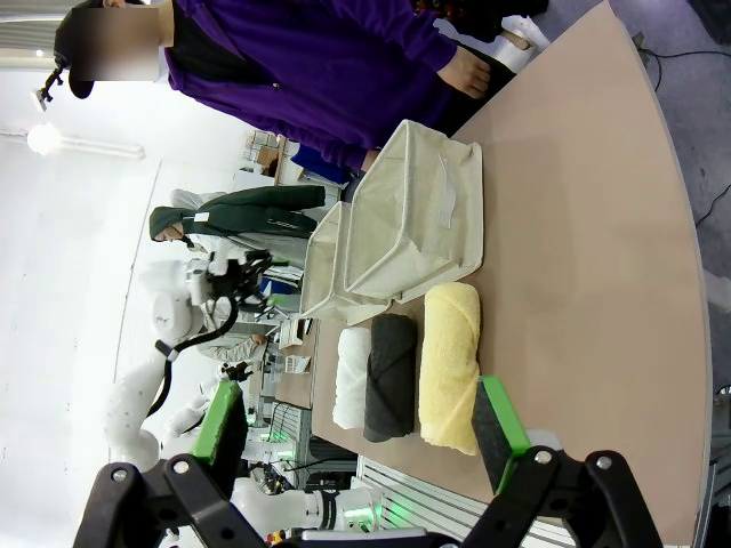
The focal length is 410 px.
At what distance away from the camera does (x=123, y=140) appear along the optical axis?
204.63 inches

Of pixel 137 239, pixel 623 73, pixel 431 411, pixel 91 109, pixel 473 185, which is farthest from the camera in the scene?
pixel 137 239

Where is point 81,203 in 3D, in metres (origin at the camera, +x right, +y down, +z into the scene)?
(-4.280, -1.179, 5.109)

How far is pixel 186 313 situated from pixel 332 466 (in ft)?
5.151

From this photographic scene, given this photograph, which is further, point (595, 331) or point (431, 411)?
point (431, 411)

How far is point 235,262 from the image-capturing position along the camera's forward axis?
33.03 inches

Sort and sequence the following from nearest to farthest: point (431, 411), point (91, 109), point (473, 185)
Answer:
1. point (431, 411)
2. point (473, 185)
3. point (91, 109)

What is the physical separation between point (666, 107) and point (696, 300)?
122.4 cm

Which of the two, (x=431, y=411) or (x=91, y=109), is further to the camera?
(x=91, y=109)

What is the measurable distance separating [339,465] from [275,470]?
370 mm

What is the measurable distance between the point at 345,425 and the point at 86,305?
17.850 ft

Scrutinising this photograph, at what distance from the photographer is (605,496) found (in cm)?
7.3

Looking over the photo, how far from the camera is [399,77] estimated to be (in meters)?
0.805

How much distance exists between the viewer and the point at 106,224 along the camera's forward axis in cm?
524.2

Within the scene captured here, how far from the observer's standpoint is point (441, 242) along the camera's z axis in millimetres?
568

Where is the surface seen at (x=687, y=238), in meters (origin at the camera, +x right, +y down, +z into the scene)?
(0.278, -0.039, 0.283)

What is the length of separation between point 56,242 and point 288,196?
4.851 meters

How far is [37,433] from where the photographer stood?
12.366 ft

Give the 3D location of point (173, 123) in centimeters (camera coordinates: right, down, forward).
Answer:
(-266.6, -217.9, 498.6)

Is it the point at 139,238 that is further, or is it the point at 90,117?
the point at 139,238

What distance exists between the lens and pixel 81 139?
500.7 centimetres

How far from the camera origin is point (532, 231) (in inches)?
19.17

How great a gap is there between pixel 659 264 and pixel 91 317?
594.9 centimetres
